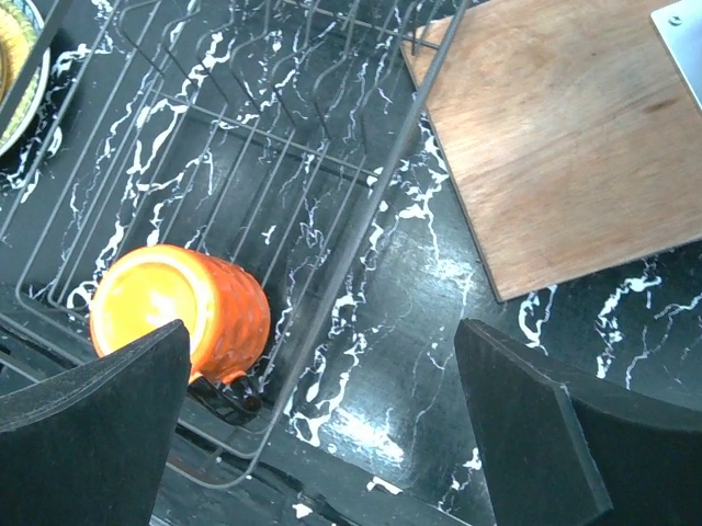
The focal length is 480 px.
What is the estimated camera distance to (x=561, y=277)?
0.330 meters

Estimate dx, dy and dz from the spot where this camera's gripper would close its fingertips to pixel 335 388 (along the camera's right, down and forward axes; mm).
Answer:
(-4, 73, 204)

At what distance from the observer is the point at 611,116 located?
1.126 feet

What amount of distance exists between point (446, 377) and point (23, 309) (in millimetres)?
360

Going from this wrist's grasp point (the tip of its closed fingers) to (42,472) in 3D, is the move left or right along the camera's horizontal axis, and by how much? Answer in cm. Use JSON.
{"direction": "left", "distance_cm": 3.9}

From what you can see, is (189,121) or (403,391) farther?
(189,121)

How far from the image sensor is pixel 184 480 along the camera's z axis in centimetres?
35.7

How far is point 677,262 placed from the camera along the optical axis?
1.102 feet

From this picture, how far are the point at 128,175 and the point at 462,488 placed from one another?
1.191 ft

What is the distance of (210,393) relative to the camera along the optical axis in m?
0.280

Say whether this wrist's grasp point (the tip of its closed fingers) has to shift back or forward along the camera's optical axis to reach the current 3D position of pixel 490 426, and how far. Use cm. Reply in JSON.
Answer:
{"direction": "back", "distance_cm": 3.0}

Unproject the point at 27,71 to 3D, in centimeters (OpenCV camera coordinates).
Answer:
(-21.6, -12.8, 30.6)

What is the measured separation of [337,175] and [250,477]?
0.791 feet

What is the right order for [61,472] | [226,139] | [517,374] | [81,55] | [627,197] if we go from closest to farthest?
[61,472] → [517,374] → [627,197] → [226,139] → [81,55]

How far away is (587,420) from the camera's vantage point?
77 millimetres

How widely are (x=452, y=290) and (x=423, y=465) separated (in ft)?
0.413

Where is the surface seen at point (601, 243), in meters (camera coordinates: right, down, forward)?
(0.170, -0.013, 0.330)

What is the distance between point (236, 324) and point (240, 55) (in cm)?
25.3

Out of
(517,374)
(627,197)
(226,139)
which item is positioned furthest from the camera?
(226,139)

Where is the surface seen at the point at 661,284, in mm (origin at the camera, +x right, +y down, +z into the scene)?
(214, 15, 335)

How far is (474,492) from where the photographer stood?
33.0 cm

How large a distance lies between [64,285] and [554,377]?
0.415 metres

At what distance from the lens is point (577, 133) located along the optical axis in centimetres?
34.5

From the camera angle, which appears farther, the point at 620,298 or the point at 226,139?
the point at 226,139

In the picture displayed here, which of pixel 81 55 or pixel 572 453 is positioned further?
pixel 81 55

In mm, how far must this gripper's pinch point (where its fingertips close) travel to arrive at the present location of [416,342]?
212

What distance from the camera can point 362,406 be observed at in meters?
0.348
